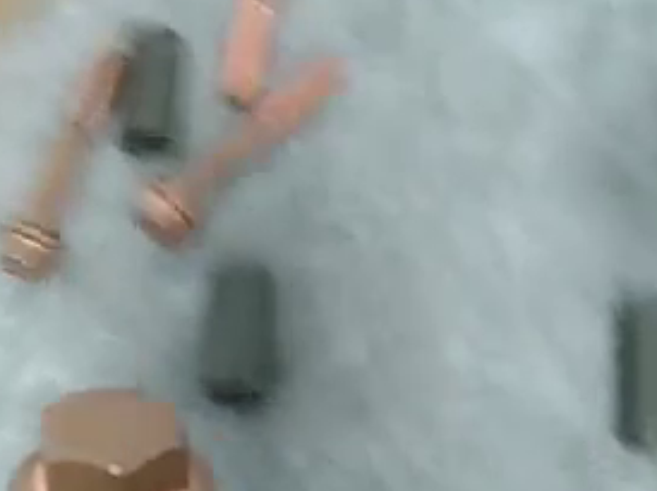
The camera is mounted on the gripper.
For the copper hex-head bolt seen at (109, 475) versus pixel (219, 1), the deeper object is pixel (219, 1).
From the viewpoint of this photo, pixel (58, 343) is 11.6 inches away.
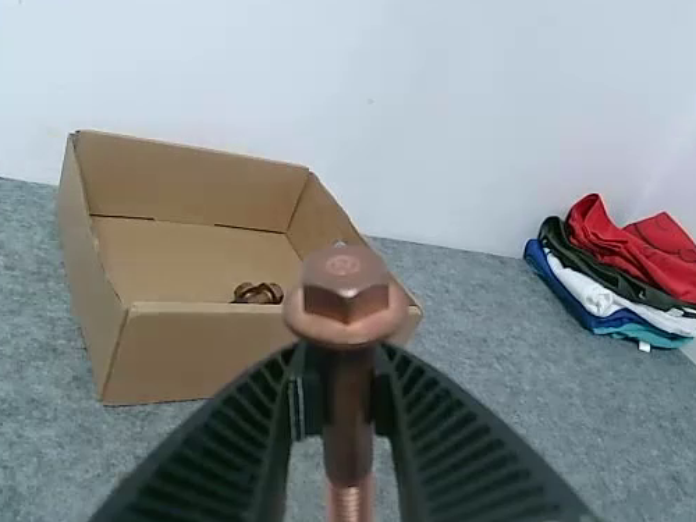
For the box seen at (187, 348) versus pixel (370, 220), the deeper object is pixel (370, 220).
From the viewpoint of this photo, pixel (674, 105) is 28.2 inches away.
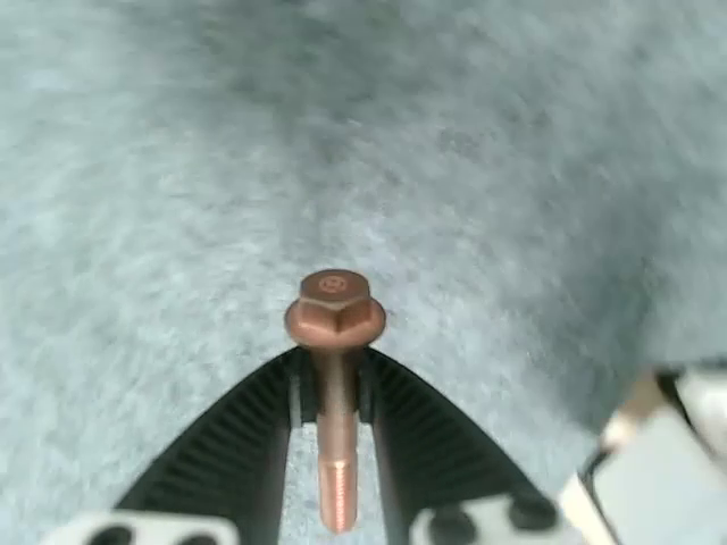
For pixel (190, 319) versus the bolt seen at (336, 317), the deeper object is pixel (190, 319).
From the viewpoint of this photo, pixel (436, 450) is 3.6 inches away.
